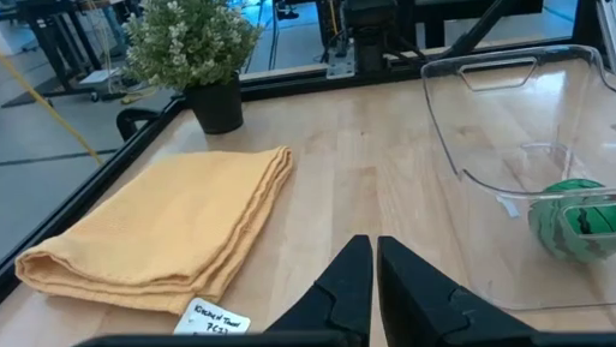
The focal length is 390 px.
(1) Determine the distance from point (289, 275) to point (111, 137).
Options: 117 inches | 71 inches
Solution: 117 inches
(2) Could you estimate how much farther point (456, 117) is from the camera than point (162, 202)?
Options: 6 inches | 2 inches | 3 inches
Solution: 3 inches
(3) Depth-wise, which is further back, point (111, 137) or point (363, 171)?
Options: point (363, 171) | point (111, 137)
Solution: point (111, 137)
